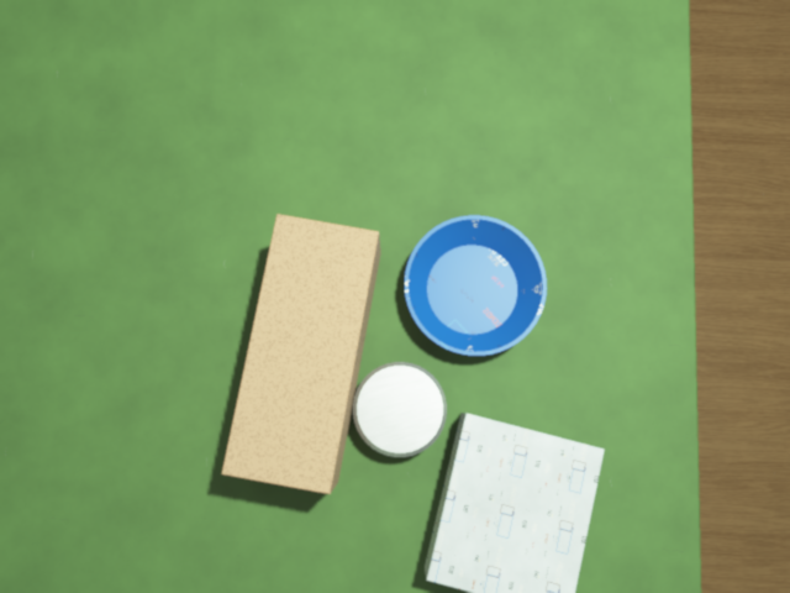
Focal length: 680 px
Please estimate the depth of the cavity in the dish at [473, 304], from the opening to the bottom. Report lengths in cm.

2.7

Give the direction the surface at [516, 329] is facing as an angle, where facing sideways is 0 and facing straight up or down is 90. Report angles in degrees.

36

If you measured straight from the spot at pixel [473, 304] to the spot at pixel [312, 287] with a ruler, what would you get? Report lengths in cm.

16.6

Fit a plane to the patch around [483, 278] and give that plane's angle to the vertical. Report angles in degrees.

90

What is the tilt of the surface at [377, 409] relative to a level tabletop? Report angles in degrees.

0

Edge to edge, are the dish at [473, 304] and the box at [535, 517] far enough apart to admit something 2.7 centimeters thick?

yes

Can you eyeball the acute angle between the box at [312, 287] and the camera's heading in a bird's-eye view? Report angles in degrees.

10

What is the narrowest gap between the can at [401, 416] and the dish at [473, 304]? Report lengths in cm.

2.6

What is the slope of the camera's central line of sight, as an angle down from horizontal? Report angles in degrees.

81

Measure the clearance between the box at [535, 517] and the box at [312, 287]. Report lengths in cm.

9.6

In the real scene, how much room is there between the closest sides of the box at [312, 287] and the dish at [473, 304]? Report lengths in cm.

2.8

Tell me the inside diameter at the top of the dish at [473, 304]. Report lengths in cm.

12.5

